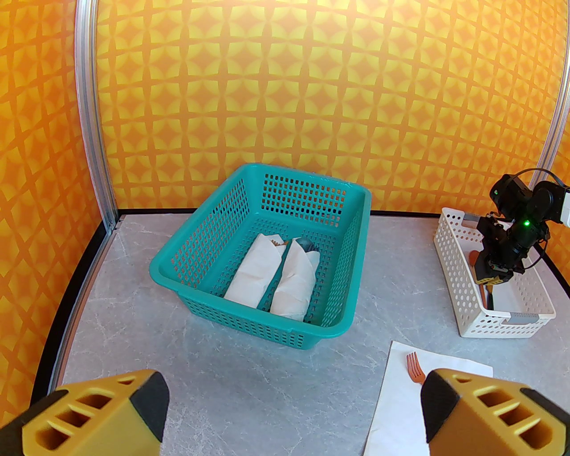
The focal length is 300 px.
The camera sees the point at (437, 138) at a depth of 0.595 m.
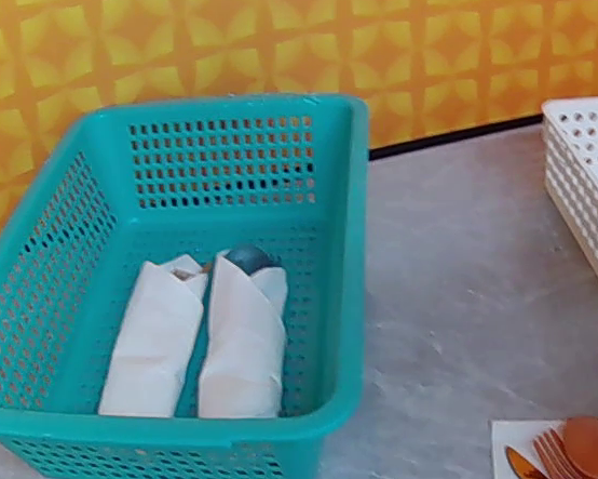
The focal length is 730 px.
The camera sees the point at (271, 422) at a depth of 0.340 m.
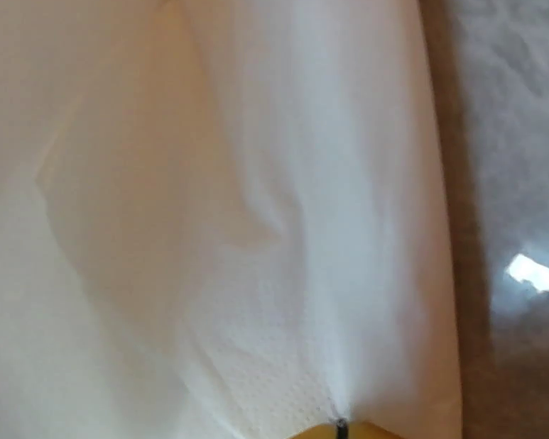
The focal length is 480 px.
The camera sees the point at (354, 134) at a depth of 0.064 m.
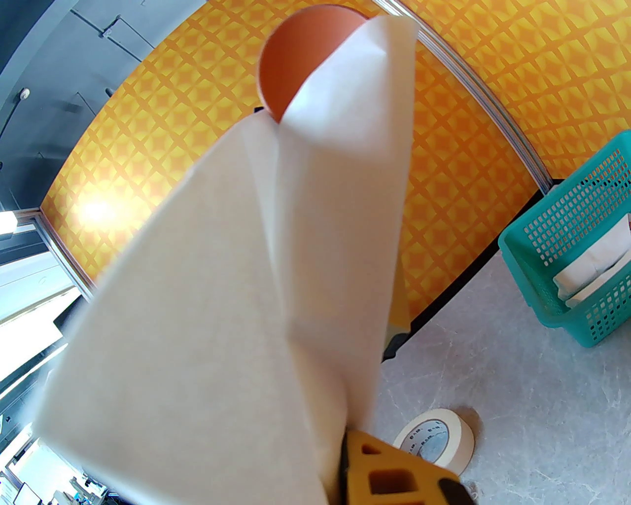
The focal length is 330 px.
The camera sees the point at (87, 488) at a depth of 1.864 m.
